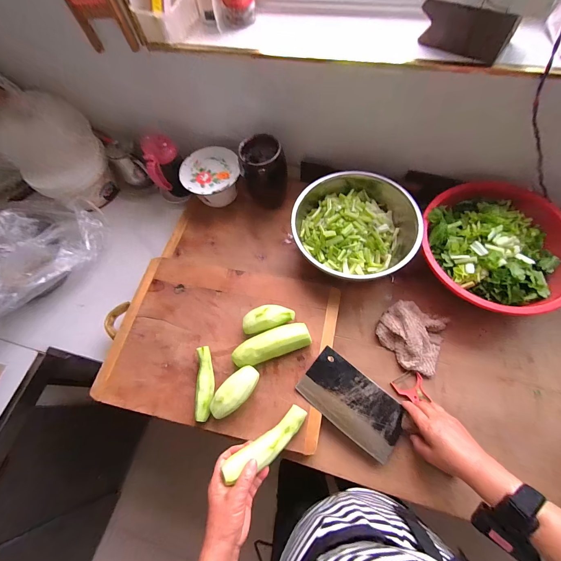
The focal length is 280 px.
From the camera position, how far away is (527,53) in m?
0.481

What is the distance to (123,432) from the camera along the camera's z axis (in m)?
1.078

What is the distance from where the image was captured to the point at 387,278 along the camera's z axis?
61.5 centimetres

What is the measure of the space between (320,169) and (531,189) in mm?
451

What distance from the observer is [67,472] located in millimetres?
872

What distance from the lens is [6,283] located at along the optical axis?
0.599 metres

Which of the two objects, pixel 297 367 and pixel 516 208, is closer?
pixel 297 367

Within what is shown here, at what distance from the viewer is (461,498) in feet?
1.432

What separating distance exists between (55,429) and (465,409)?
1.020 metres

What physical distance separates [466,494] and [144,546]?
130.6 centimetres

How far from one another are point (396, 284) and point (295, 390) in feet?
1.043

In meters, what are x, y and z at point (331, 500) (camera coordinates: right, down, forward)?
(0.081, 0.347, 0.436)

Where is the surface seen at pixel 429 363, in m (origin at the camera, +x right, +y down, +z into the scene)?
(0.286, 0.158, 0.523)

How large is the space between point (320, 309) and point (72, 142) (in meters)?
0.757

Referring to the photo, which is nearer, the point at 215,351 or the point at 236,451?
the point at 236,451

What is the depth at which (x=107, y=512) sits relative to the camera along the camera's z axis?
1078 millimetres

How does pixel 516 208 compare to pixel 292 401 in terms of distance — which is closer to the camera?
pixel 292 401

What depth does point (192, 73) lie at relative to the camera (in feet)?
2.354

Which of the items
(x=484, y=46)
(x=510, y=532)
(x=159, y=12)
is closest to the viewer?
(x=510, y=532)

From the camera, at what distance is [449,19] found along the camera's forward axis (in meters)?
0.428

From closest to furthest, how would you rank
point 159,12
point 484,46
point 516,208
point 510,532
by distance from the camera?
point 510,532 < point 484,46 < point 159,12 < point 516,208

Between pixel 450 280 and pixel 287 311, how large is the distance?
305mm

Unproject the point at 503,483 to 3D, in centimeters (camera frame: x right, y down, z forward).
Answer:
(28.7, 26.1, 35.1)
